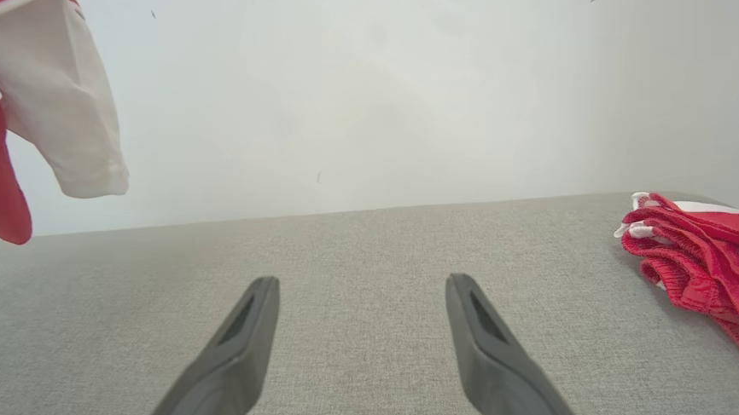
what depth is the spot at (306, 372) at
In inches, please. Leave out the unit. 9.8
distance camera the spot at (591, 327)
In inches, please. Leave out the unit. 10.2
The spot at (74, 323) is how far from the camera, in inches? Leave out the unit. 12.8
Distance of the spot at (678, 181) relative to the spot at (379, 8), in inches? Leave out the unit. 19.6
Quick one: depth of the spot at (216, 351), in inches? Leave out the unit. 3.2
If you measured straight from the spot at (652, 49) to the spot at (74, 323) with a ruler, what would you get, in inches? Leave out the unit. 28.3
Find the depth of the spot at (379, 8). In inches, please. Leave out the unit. 23.1
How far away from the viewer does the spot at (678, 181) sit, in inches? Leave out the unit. 24.2
